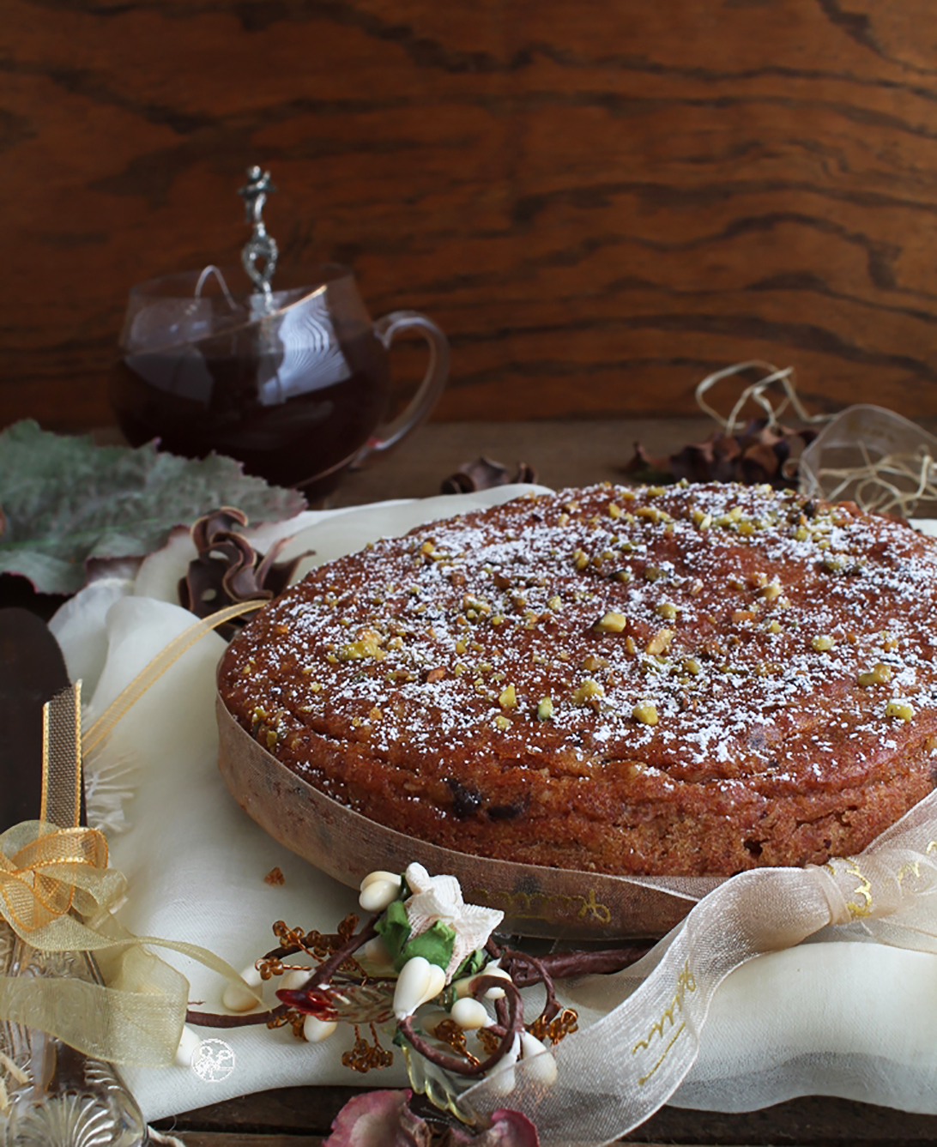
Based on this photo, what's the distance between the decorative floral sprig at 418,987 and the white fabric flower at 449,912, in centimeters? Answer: Looks like 2.2 cm.
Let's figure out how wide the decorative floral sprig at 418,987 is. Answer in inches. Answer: I'd estimate 2.9 in.
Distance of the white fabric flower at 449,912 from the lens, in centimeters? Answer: Its depth is about 45.3 cm.
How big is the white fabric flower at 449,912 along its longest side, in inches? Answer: I'd put the white fabric flower at 449,912 at 1.2 in.
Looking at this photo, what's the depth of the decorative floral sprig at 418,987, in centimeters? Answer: Around 44.3 cm.
